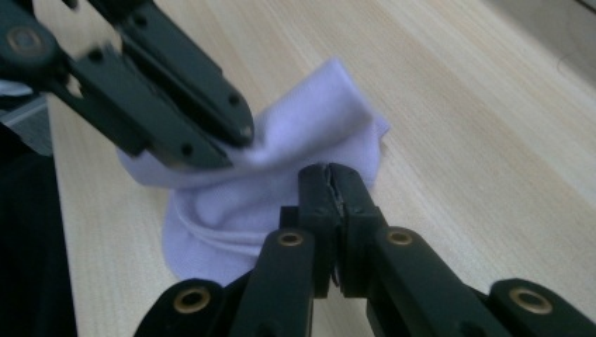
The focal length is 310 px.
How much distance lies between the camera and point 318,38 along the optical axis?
0.163 metres

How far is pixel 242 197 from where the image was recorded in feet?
0.332

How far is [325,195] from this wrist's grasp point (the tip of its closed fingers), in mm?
34

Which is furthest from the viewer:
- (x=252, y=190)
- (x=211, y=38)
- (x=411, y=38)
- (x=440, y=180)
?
(x=211, y=38)

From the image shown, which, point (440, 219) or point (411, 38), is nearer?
point (440, 219)

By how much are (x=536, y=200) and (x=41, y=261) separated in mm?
289

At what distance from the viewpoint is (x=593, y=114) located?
123 mm

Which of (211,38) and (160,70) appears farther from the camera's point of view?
(211,38)

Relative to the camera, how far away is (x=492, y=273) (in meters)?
0.106

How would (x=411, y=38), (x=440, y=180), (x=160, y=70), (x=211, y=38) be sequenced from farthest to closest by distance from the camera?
(x=211, y=38) > (x=411, y=38) > (x=440, y=180) > (x=160, y=70)

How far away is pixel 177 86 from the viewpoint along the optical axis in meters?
0.074

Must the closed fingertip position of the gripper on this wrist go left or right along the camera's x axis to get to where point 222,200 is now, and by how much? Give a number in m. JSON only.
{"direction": "left", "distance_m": 0.034}

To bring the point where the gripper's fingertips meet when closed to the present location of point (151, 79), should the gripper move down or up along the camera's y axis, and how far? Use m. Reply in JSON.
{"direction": "up", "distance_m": 0.028}

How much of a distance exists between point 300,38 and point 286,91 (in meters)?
0.036

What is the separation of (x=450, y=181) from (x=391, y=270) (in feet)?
0.258

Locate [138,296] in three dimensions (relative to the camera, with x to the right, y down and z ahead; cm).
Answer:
(-6.3, 5.1, 12.1)

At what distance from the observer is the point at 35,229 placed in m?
0.224

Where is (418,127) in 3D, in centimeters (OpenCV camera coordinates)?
(5.3, -1.8, 13.3)

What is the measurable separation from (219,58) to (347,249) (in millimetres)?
138

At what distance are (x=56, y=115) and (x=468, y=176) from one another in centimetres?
21.0

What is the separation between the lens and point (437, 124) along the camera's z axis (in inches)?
5.20

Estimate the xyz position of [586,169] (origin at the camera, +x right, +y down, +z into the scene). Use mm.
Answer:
(110, 0, 115)

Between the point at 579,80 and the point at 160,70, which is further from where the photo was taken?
the point at 579,80

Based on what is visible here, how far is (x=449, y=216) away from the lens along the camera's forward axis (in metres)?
0.116

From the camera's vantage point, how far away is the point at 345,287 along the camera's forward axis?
74 millimetres

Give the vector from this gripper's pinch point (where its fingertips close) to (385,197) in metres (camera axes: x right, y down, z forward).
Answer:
(0.027, 0.005, 0.010)

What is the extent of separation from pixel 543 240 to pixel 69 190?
0.662 feet
